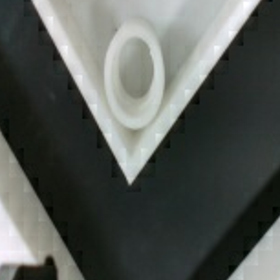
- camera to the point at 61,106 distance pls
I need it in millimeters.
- 182mm
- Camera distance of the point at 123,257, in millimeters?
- 199mm
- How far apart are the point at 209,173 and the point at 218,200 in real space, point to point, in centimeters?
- 1.3cm
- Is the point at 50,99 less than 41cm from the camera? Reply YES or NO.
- YES
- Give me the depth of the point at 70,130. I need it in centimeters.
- 18.4cm
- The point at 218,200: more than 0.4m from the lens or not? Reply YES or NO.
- NO
